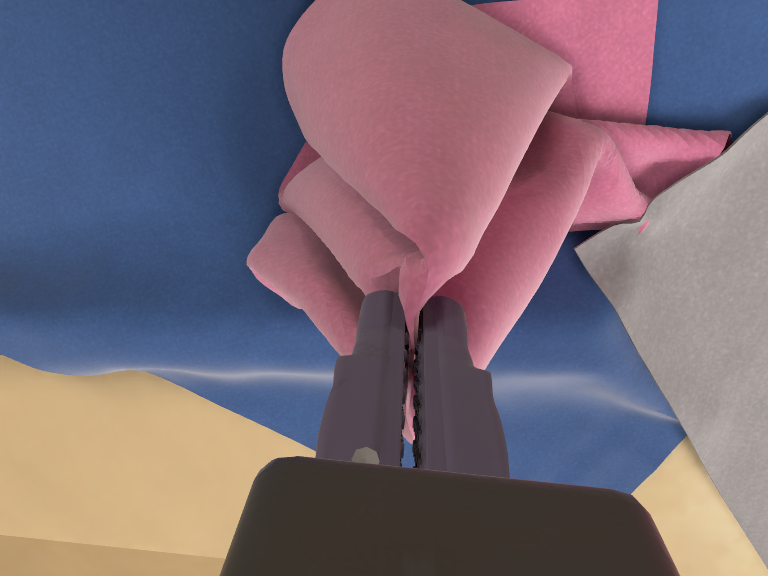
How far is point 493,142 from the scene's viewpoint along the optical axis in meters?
0.187

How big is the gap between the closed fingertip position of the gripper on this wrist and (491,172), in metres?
0.049

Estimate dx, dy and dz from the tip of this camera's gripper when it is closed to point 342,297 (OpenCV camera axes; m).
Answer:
(-0.022, -0.006, 0.049)

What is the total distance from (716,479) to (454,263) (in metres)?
0.338

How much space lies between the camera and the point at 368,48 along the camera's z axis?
219 millimetres

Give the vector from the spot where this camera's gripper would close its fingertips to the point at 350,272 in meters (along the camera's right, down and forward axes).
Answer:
(-0.017, -0.014, 0.018)

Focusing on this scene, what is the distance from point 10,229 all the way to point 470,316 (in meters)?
0.292

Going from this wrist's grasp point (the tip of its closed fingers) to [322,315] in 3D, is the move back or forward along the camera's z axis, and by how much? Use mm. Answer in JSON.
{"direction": "forward", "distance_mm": 45}

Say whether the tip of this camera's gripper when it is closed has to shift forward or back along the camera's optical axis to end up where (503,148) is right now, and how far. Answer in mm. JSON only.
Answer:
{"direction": "forward", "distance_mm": 22}

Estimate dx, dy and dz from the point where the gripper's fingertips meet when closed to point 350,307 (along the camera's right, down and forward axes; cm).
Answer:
(-1.9, -0.3, 4.2)

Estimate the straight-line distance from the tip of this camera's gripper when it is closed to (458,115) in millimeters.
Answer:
64

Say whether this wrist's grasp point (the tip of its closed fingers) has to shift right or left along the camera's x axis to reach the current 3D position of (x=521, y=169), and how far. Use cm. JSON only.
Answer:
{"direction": "right", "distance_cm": 5.0}

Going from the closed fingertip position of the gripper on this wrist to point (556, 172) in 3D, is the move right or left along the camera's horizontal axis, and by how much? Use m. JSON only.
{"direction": "right", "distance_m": 0.061}

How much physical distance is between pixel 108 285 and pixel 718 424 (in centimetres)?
36.2

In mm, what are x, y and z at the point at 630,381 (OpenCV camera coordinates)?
(136, 52, 343)

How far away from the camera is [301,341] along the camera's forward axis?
334 mm

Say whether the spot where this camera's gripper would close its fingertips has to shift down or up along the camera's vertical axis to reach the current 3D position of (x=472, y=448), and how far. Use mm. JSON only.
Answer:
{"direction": "down", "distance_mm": 18}

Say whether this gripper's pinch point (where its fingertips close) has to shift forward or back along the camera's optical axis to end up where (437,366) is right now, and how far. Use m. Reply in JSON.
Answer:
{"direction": "back", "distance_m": 0.038}

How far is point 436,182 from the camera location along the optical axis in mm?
158

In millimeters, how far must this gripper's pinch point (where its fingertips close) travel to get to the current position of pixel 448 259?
30
